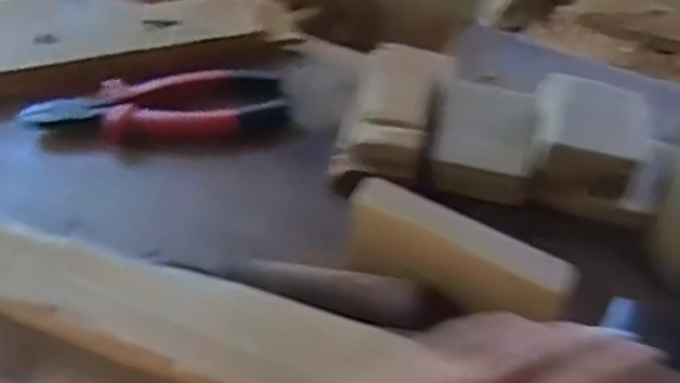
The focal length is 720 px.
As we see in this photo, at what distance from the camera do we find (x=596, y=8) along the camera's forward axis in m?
2.081

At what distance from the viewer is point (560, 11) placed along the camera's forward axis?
7.094 feet

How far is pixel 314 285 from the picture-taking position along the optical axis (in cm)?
42.3

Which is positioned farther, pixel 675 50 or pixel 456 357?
pixel 675 50

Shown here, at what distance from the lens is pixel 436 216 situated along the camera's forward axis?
0.409 m

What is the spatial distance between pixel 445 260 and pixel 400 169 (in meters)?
0.104

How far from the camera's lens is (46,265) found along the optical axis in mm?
403

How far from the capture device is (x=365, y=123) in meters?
0.499

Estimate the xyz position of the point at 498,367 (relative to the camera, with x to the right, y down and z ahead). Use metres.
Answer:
(0.068, 0.075, 0.309)

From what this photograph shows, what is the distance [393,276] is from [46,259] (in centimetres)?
19.6

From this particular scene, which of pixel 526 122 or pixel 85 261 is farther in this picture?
pixel 526 122

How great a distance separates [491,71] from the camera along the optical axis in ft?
2.569

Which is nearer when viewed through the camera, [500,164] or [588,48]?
[500,164]

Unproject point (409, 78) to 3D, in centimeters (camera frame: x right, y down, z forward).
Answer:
(5.1, -8.2, 52.5)

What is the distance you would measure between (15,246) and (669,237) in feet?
1.274

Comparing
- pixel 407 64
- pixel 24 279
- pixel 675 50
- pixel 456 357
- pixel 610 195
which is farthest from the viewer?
pixel 675 50

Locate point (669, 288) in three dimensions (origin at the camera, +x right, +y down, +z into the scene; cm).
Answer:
(20.2, 5.9, 44.2)

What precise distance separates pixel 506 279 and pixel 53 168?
0.326m

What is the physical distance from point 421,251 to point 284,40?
0.250 meters

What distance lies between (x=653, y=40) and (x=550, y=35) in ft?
0.988

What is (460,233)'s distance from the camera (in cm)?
40.4

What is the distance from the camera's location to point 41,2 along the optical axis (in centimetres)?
62.9

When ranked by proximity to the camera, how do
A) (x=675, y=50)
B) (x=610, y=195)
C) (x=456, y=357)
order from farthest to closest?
(x=675, y=50) > (x=610, y=195) > (x=456, y=357)
